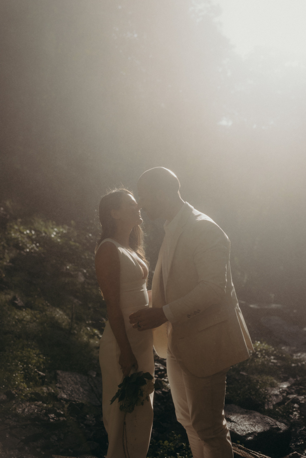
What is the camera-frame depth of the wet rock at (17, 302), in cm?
614.8
